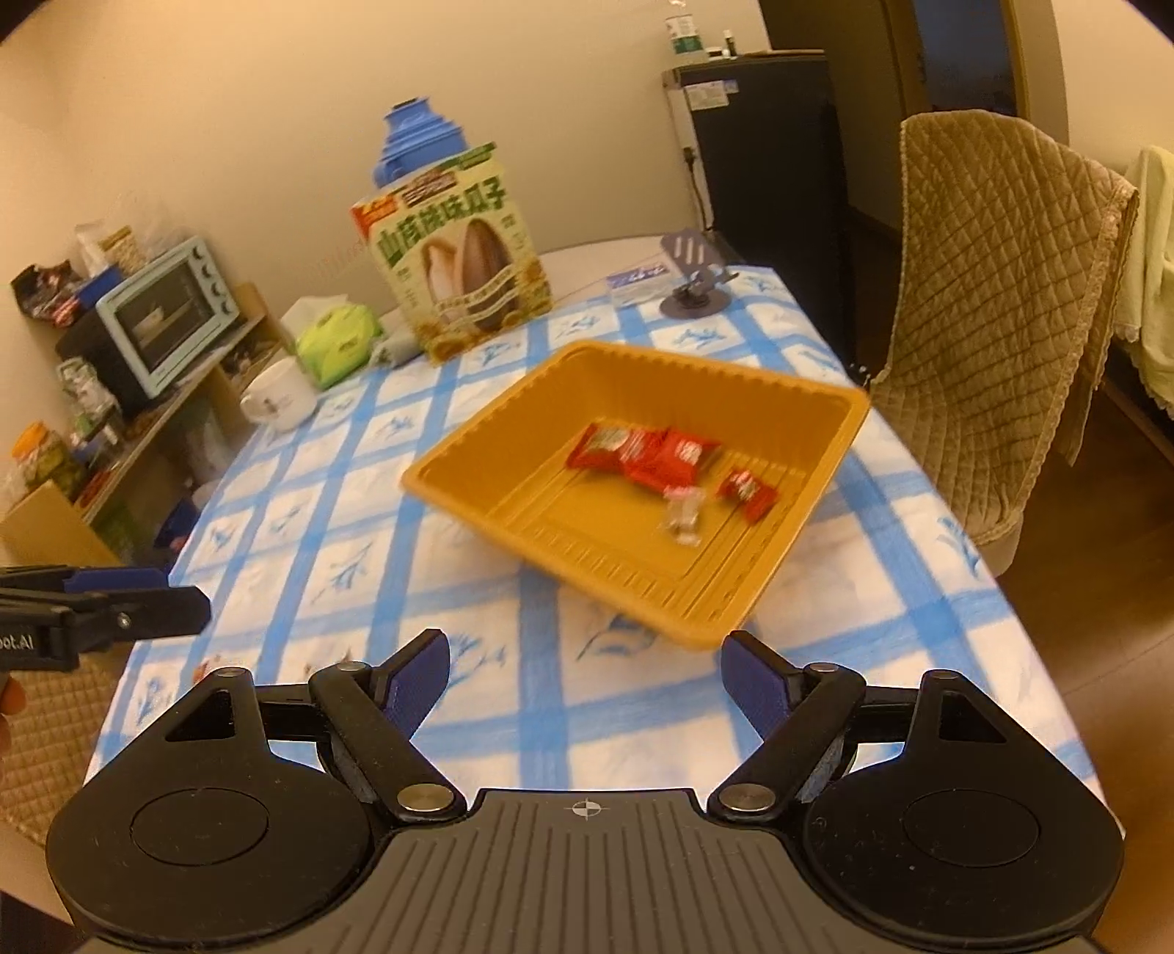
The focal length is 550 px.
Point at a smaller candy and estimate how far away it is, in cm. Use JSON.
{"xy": [756, 498], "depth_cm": 35.7}
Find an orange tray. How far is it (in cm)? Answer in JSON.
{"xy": [499, 472], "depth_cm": 44.0}
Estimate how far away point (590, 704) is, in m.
0.30
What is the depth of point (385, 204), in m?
0.54
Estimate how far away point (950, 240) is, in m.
0.62
